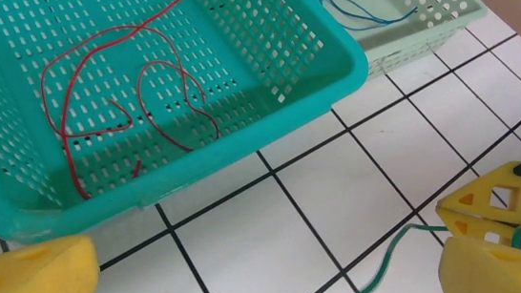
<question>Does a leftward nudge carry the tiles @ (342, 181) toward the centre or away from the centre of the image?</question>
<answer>Toward the centre.</answer>
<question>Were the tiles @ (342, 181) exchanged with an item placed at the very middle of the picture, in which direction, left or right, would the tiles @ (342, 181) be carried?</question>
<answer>Left.</answer>
